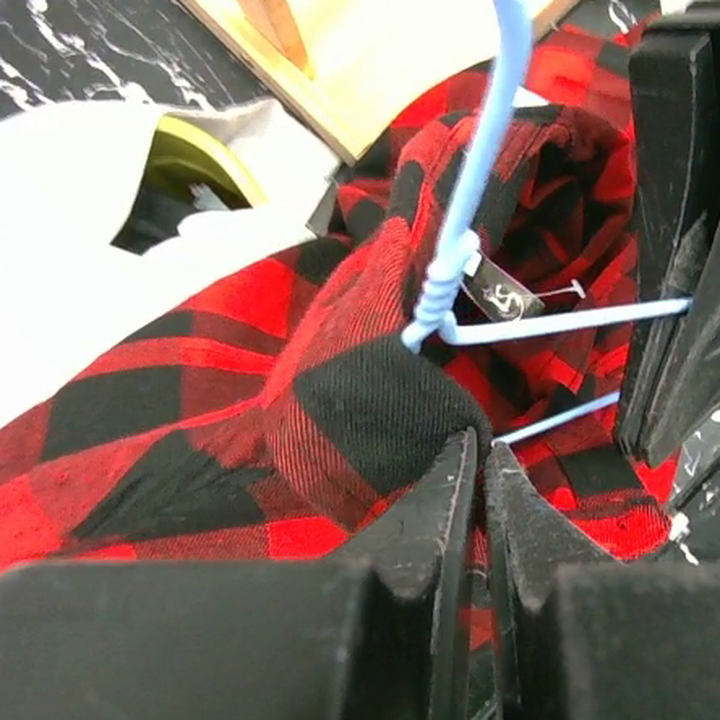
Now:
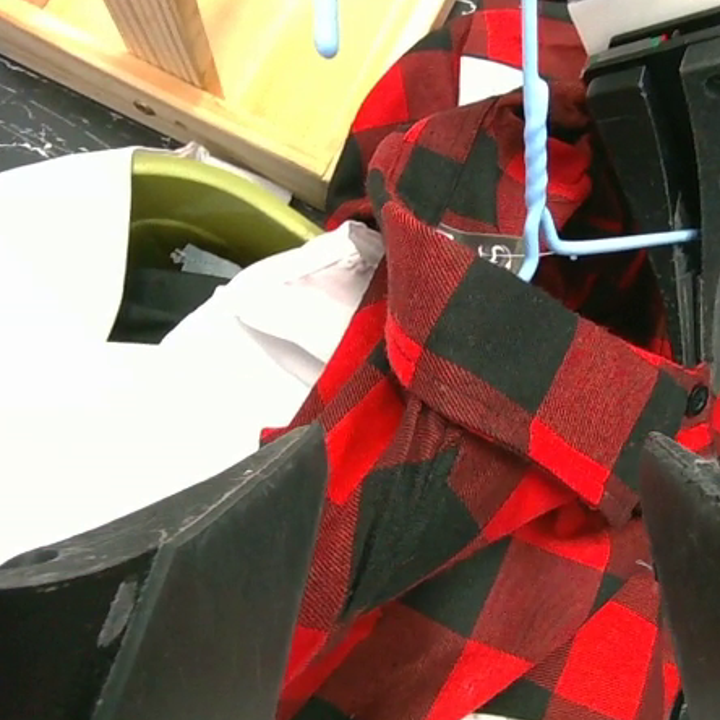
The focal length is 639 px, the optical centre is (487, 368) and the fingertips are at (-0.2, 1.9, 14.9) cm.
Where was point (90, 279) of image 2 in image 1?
[99, 201]
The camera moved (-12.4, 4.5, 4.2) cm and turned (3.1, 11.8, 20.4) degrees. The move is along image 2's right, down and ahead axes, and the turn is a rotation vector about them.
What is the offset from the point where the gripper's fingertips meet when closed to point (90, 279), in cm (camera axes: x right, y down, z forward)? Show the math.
Match in image 1: (99, 201)
Lens distortion: small
Corrected for the turn = (99, 201) rotated by (-3.1, -11.8, -20.4) degrees = (-140, 406)
Disparity in x = -140 - 90 = -230 px
Pixels from centre = -140 - 487 = -627 px
Depth = (focal length × move right - pixels from centre × move ahead) / disparity = (639 × (-12.4) - (-627) × 4.2) / (-230) = (-7923.6 - (-2633.4)) / (-230) = -5290.2 / (-230) = 23.0 cm
Right of the camera ≈ -14.5 cm
Down from the camera ≈ -3.3 cm
From the fingertips = (right, down, depth) - fingertips = (-14.5, -3.3, 23.0) - (-0.2, 1.9, 14.9) = (-14.3, -5.2, 8.1) cm
Between the fingers? no
